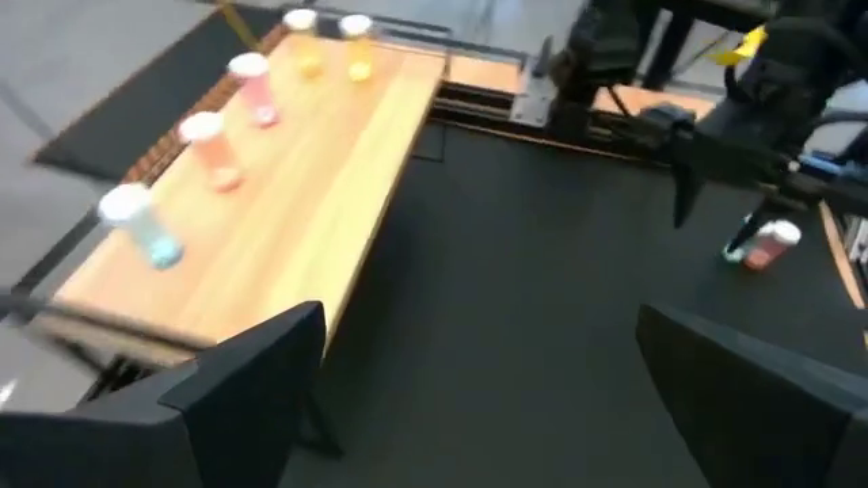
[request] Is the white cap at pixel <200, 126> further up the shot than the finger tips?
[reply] Yes.
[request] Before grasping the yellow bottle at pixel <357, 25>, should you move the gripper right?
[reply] No.
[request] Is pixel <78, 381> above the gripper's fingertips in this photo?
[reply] No.
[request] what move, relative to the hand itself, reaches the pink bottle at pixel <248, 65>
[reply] Left: 17.3 cm; up: 7.5 cm; forward: 30.7 cm.
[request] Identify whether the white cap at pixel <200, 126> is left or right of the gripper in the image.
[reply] Left.
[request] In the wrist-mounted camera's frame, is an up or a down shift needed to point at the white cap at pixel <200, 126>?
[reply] Up.
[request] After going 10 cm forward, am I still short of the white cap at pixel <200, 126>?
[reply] Yes.
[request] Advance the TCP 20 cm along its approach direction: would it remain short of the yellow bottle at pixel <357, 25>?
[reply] Yes.
